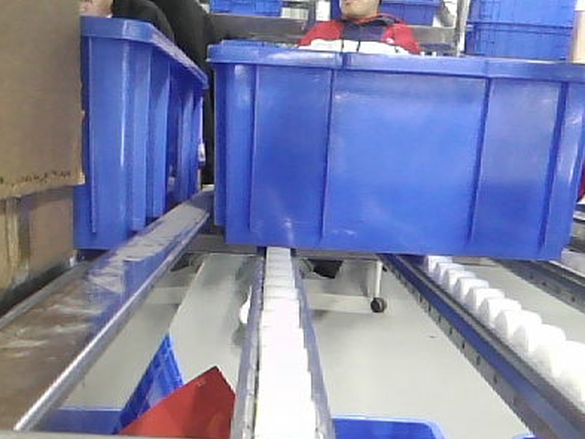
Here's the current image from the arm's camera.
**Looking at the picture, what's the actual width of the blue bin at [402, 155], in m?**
0.174 meters or so.

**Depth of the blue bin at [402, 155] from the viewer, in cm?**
About 66.2 centimeters.

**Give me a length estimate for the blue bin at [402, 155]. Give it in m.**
0.329 meters or so.

